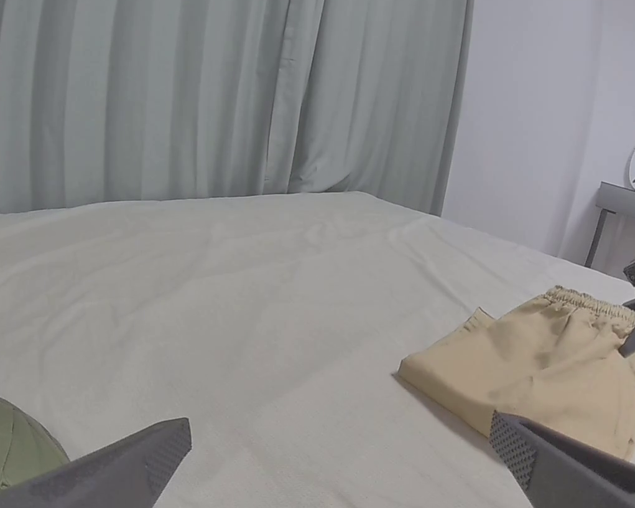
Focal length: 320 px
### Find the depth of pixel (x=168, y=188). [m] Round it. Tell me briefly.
The distance between the lens and pixel (x=168, y=188) is 1.10 m.

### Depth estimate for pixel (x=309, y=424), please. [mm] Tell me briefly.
Pixel (x=309, y=424) sits 275 mm from the camera.

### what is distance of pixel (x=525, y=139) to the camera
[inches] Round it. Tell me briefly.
Pixel (x=525, y=139) is at a depth of 71 in.

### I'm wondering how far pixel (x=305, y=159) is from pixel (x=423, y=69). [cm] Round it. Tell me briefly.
distance from pixel (x=423, y=69) to pixel (x=305, y=159) is roughly 95 cm

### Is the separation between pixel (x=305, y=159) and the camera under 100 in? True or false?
True

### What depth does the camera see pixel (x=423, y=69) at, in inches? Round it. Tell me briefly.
From the lens, pixel (x=423, y=69) is about 66 in away.

